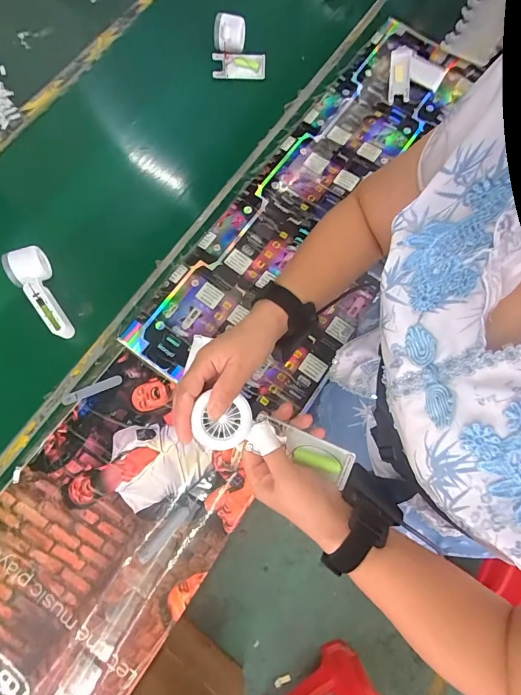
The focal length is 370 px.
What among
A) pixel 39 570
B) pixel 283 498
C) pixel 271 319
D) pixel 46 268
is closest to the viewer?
pixel 283 498

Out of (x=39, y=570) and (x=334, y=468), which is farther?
(x=39, y=570)

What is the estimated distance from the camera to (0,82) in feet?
2.369

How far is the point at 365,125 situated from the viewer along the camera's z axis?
730mm

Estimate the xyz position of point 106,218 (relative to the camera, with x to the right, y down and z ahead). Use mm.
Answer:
(-382, -320, 919)

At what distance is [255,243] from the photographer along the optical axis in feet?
2.164

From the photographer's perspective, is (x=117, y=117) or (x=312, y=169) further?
(x=117, y=117)

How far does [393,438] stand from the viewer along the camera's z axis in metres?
0.386

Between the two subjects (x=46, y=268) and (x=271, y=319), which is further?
(x=46, y=268)

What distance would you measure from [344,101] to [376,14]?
24.6cm

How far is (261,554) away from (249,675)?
311 mm

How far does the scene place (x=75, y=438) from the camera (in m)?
0.571

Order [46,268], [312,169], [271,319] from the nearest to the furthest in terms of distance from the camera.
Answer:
1. [271,319]
2. [46,268]
3. [312,169]

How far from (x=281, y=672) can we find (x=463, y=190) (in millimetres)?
1346

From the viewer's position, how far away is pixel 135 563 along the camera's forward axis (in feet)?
1.735

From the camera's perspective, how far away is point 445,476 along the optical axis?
0.243 metres

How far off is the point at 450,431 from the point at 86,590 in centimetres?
54.3

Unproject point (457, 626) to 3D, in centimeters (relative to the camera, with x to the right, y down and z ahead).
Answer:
(16.1, 22.8, 30.3)

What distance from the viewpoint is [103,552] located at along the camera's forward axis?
1.744 feet

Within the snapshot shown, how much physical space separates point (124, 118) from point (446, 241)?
0.811 meters

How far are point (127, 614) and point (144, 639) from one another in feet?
0.131

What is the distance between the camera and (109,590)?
52.1cm

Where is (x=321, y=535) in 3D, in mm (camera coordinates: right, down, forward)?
(54, 169, 333)
